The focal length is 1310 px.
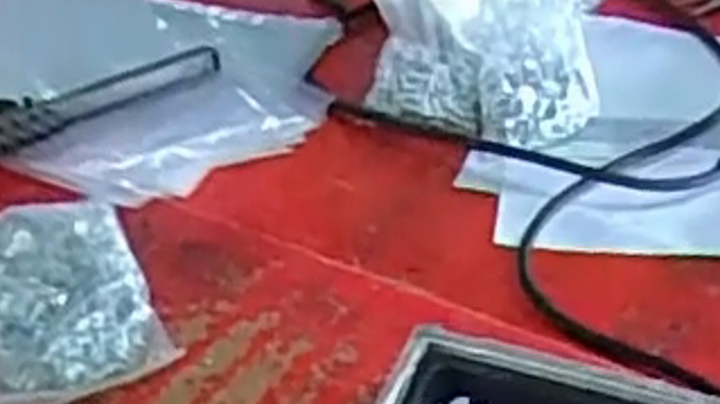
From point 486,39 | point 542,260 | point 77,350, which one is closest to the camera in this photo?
point 77,350

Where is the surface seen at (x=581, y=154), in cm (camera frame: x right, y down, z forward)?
(12.4, -2.7, 73.0)

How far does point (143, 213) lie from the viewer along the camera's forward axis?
0.684 m

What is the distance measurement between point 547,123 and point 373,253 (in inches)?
5.37

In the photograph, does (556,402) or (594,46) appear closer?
(556,402)

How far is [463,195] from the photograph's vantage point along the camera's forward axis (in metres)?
0.706

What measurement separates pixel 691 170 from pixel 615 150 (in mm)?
45

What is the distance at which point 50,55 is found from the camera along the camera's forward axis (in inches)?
31.34

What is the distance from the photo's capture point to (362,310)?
62.8 centimetres

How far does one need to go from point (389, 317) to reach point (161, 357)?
10.6 centimetres

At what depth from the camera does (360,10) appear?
0.827 m

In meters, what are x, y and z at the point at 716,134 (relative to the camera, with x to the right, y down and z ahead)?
(0.205, -0.039, 0.742)

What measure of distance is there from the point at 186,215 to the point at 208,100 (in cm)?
9.6

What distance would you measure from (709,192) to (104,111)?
13.22 inches

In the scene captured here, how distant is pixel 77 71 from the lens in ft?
2.625

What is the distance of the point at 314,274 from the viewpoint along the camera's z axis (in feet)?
2.119

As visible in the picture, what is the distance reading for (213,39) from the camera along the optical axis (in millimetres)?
795

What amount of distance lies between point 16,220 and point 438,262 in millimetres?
202

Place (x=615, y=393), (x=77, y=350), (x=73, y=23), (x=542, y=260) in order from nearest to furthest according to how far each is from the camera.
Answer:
(x=615, y=393) → (x=77, y=350) → (x=542, y=260) → (x=73, y=23)

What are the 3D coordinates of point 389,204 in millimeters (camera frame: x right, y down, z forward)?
(16, 1, 704)

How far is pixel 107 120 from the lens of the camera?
2.427ft

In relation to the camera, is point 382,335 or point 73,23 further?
point 73,23

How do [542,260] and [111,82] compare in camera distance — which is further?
[111,82]
